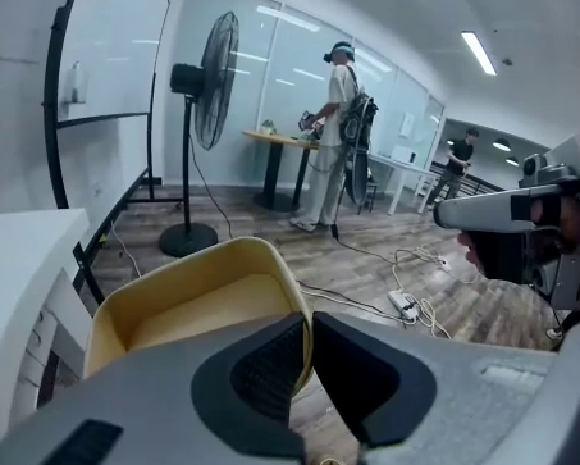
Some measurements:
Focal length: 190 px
[request] Looking at this photo, what's the depth of the point at x=421, y=65? [m] Reply in plain English.
[reply] Looks like 2.50 metres.
[request] What distance is there between the point at x=371, y=290 and the point at x=264, y=149? [m] Reply in plain English.
[reply] Looks like 2.14 metres.
[request] Tell me the distance from the viewpoint to the point at x=264, y=149. [m] Reply in plain English.
[reply] Roughly 2.45 metres from the viewpoint.
[request] Would the point at x=371, y=290 be farther from the viewpoint than the point at x=370, y=53?
[reply] nope
[request] Please tell me the depth of the point at x=246, y=141 as seen from the camera. [m] Reply in plain English.
[reply] About 2.30 metres from the camera.
